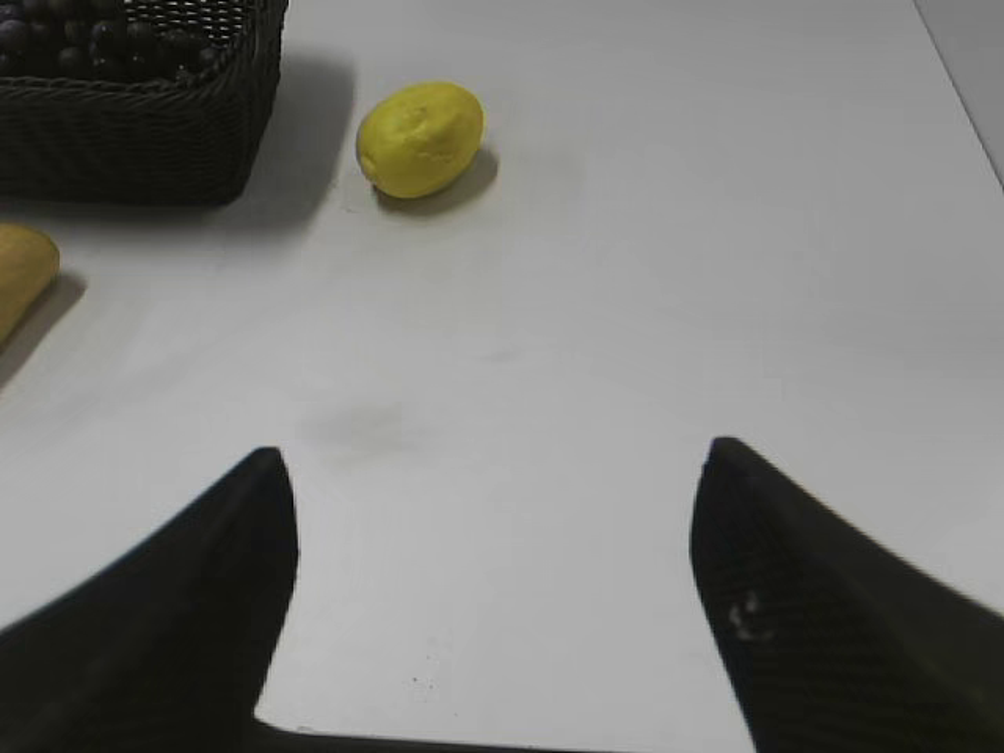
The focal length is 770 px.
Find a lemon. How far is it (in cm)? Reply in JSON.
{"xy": [419, 140], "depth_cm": 43.5}
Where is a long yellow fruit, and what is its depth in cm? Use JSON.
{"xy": [18, 275], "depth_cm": 38.6}
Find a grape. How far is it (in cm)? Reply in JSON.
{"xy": [94, 38], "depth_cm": 47.9}
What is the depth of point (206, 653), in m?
0.088
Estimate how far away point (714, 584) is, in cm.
11.3
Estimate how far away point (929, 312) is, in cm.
41.7
